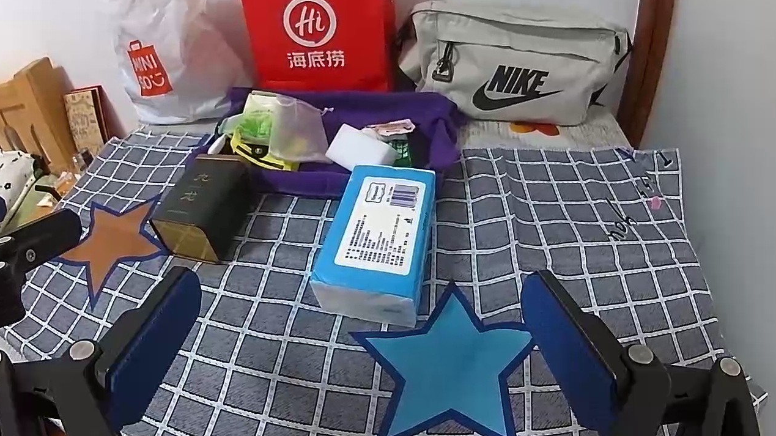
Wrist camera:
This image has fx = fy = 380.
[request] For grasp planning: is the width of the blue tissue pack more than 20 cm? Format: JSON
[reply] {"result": false}
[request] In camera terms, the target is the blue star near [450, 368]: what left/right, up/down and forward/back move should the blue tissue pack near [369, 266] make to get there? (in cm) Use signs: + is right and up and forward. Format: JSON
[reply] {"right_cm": 6.8, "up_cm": -8.5, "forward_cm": -3.2}
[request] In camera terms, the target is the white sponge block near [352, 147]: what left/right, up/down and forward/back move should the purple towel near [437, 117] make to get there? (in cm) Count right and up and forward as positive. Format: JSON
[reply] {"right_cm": -11.8, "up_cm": -4.5, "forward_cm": -5.6}
